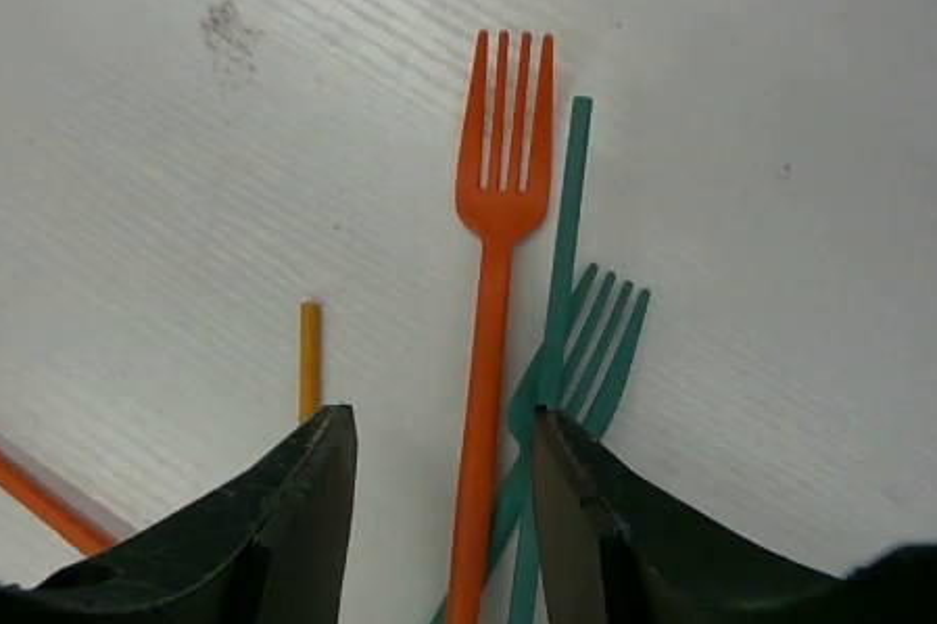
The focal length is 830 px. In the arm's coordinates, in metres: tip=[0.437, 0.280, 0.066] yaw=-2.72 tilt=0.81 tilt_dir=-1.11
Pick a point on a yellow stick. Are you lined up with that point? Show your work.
Yellow stick: pixel (309, 360)
Going straight down, the gripper lands at: (453, 381)
Error right in the picture ≈ -0.036 m
Error up in the picture ≈ 0.005 m
Picture right, in the arm's axes = (cos(yaw), sin(yaw)) = (cos(-2.72), sin(-2.72)) = (-0.912, -0.409)
Picture up, in the arm's axes = (-sin(yaw), cos(yaw)) = (0.409, -0.912)
Move = error right × picture right + error up × picture up = -0.036 × (-0.912, -0.409) + 0.005 × (0.409, -0.912) = (0.035, 0.010) m
New position = tip + move = (0.437, 0.280) + (0.035, 0.010) = (0.472, 0.290) m
Length of the move = √(0.035² + 0.010²) = 0.036 m
Lined up (within 0.02 m)? 0.036 ≥ 0.02, so no
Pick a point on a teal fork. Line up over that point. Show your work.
Teal fork: pixel (604, 334)
Going straight down, the gripper lands at: (453, 381)
Error right in the picture ≈ 0.036 m
Error up in the picture ≈ 0.012 m
Picture right, in the arm's axes = (cos(yaw), sin(yaw)) = (cos(-2.72), sin(-2.72)) = (-0.912, -0.409)
Picture up, in the arm's axes = (-sin(yaw), cos(yaw)) = (0.409, -0.912)
Move = error right × picture right + error up × picture up = 0.036 × (-0.912, -0.409) + 0.012 × (0.409, -0.912) = (-0.028, -0.026) m
New position = tip + move = (0.437, 0.280) + (-0.028, -0.026) = (0.409, 0.254) m
Length of the move = √((-0.028)² + (-0.026)²) = 0.038 m
Lined up before the move (within 0.02 m)? 0.038 ≥ 0.02, so no
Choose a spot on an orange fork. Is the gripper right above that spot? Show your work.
Orange fork: pixel (501, 168)
Going straight down, the gripper lands at: (453, 381)
Error right in the picture ≈ 0.012 m
Error up in the picture ≈ 0.053 m
Picture right, in the arm's axes = (cos(yaw), sin(yaw)) = (cos(-2.72), sin(-2.72)) = (-0.912, -0.409)
Picture up, in the arm's axes = (-sin(yaw), cos(yaw)) = (0.409, -0.912)
Move = error right × picture right + error up × picture up = 0.012 × (-0.912, -0.409) + 0.053 × (0.409, -0.912) = (0.011, -0.053) m
New position = tip + move = (0.437, 0.280) + (0.011, -0.053) = (0.448, 0.227) m
Length of the move = √(0.011² + (-0.053)²) = 0.054 m
Lined up (within 0.02 m)? 0.054 ≥ 0.02, so no
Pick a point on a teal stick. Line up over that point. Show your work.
Teal stick: pixel (566, 220)
Going straight down, the gripper lands at: (453, 381)
Error right in the picture ≈ 0.028 m
Error up in the picture ≈ 0.040 m
Picture right, in the arm's axes = (cos(yaw), sin(yaw)) = (cos(-2.72), sin(-2.72)) = (-0.912, -0.409)
Picture up, in the arm's axes = (-sin(yaw), cos(yaw)) = (0.409, -0.912)
Move = error right × picture right + error up × picture up = 0.028 × (-0.912, -0.409) + 0.040 × (0.409, -0.912) = (-0.009, -0.048) m
New position = tip + move = (0.437, 0.280) + (-0.009, -0.048) = (0.428, 0.232) m
Length of the move = √((-0.009)² + (-0.048)²) = 0.049 m
Lined up before the move (within 0.02 m)? 0.049 ≥ 0.02, so no
